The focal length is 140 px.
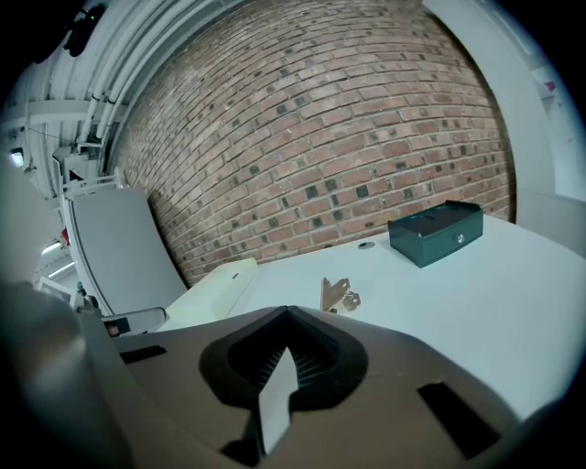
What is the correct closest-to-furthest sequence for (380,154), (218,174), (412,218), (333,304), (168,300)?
(333,304) → (412,218) → (380,154) → (218,174) → (168,300)

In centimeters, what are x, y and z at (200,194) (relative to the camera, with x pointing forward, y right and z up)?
(63.8, -46.3, 21.9)

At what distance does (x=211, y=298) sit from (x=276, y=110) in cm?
70.4

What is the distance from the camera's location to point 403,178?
41.1cm

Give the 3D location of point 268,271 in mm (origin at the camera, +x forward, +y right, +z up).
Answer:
(544, -83, -142)

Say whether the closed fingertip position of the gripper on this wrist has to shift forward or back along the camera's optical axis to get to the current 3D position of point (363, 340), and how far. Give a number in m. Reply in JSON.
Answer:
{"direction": "back", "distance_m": 0.057}

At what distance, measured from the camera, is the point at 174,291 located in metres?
0.728

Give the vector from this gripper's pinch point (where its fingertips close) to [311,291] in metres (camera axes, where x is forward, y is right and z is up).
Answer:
(0.232, 0.064, -0.089)

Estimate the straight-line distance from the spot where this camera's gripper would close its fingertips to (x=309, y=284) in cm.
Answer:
28.3

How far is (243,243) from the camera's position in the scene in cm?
66.2

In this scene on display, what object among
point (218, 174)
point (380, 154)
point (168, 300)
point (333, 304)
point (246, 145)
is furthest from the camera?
point (168, 300)

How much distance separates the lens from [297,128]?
1.475ft

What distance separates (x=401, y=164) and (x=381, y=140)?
116mm

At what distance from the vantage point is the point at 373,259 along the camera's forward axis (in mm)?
352

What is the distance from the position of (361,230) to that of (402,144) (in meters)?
0.373

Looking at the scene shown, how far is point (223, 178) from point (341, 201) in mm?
529

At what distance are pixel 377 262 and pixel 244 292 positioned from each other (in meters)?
0.426

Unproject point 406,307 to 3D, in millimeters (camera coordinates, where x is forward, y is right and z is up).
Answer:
(184, 204, -124)

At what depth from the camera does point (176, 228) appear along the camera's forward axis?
2.507 feet

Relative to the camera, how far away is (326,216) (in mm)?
530

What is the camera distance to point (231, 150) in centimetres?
53.3

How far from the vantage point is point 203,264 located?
0.789m

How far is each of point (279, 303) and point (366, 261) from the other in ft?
0.868

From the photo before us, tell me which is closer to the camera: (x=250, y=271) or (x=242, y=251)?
(x=250, y=271)

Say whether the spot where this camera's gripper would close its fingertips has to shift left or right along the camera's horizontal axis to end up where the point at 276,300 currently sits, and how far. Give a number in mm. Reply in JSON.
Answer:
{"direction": "left", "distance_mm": 26}

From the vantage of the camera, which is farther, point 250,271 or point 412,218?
point 250,271

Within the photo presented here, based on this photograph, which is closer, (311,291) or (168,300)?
(311,291)
